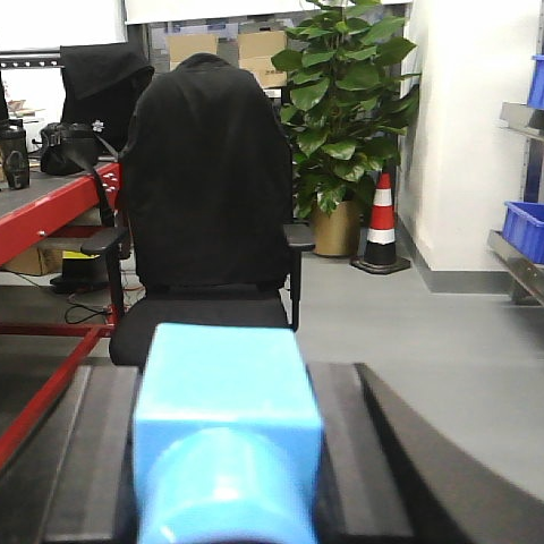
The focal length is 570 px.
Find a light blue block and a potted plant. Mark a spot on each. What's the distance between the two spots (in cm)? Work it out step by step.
Light blue block: pixel (228, 391), depth ≈ 8.9 cm
Potted plant: pixel (345, 102), depth ≈ 270.7 cm
Offset in the image plane ≈ 94.9 cm
Depth offset = 270.7 − 8.9 = 261.8 cm
Straight-line distance = √(offset in the image plane² + depth offset²) = √(94.9² + 261.8²) = 278.5 cm
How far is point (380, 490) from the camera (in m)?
0.080
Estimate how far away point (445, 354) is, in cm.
207.0
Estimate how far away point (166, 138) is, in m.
1.695
